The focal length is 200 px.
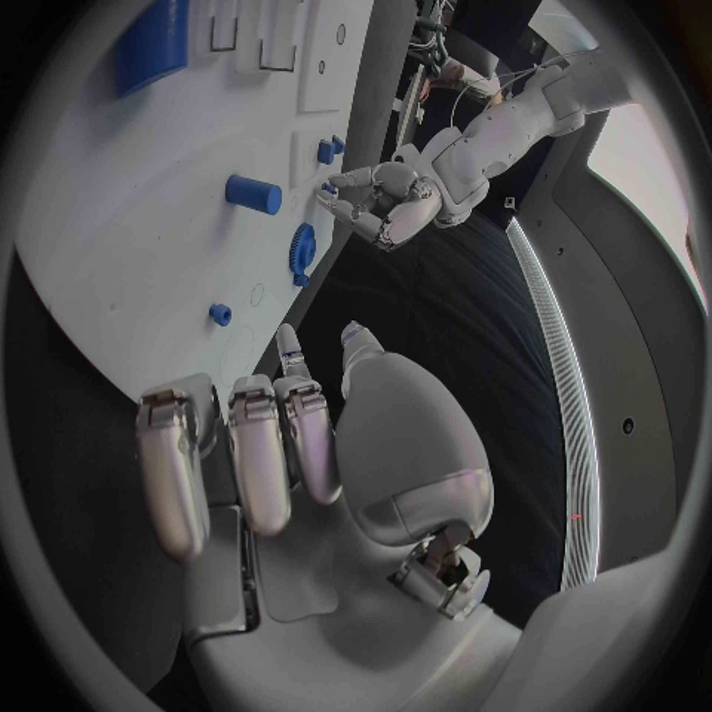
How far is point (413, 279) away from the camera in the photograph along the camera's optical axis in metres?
1.08

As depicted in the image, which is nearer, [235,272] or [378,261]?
[235,272]

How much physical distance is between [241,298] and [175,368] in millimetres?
84

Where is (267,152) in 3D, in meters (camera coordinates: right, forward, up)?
(-0.070, 0.126, 0.138)

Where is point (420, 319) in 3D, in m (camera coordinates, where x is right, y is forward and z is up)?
(0.347, 0.949, 0.143)

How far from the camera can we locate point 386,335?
0.85 meters

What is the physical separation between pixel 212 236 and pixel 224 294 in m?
0.04

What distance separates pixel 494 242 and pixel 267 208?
2.71 m

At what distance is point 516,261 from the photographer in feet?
6.12

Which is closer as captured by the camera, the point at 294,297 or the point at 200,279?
the point at 200,279

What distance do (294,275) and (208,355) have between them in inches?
6.86

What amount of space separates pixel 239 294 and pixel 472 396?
0.96 metres

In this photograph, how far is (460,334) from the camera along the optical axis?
980mm

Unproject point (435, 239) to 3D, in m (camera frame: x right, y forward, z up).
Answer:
(0.675, 1.406, 0.740)

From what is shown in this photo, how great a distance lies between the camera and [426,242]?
133.8 centimetres

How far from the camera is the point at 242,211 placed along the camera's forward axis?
0.418ft

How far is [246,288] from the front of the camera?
0.582 feet

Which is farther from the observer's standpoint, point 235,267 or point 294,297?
point 294,297

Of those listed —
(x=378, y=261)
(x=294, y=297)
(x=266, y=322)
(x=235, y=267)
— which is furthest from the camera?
(x=378, y=261)

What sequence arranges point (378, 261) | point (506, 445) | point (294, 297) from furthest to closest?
1. point (378, 261)
2. point (506, 445)
3. point (294, 297)

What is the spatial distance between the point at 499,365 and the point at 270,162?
1246 millimetres

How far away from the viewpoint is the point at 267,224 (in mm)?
171

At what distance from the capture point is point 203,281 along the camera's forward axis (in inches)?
4.52
